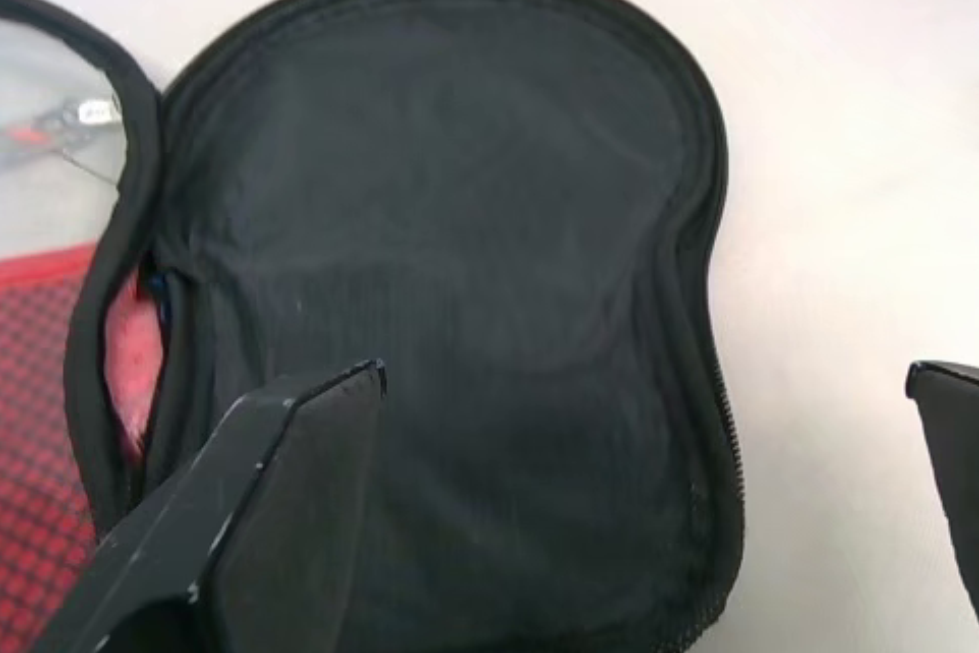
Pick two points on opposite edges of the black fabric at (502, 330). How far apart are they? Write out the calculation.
Real size ~ 12.2 cm
Endpoints: (167, 347), (710, 321)
Size in the image = sqrt((710 - 167)**2 + (347 - 321)**2) = 544 px
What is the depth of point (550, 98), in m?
0.262
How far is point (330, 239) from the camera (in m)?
0.215
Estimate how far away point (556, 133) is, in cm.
25.0
